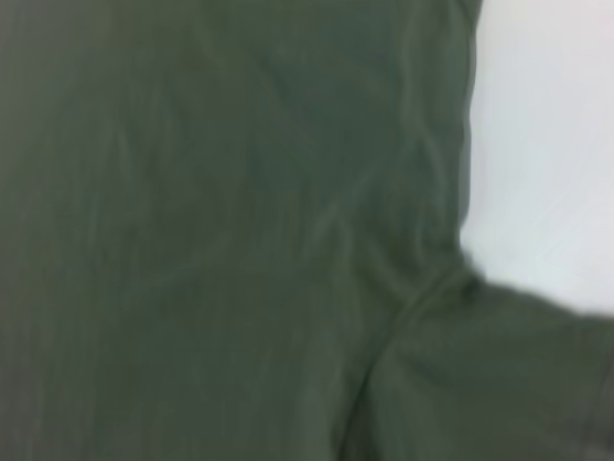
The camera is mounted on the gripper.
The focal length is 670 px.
**Question:** What depth would a depth sensor at the camera report for pixel (224,180)?
**Answer:** The depth is 15.7 inches.

**Question:** I'm checking: pixel (440,113) further than 20 inches from the camera?
**Answer:** Nope.

**Question:** Estimate, in the real 3D scene, the distance from pixel (228,86) to pixel (224,180).
**Answer:** The distance is about 2.7 inches.

**Question:** So how far is pixel (258,271) from pixel (413,34)?
**Answer:** I'd say 6.0 inches.

**Question:** Does the gap between the lens and pixel (413,34) exceed 24 inches?
**Answer:** Nope.

**Question:** Distance of pixel (475,89) from camera < 30 inches?
**Answer:** Yep.

**Question:** From where this photo was taken, how far away is pixel (448,142)?
**Answer:** Roughly 12.8 inches from the viewpoint.

**Question:** Need depth of pixel (258,271) from the camera.
**Answer:** I'd say 14.2 inches.

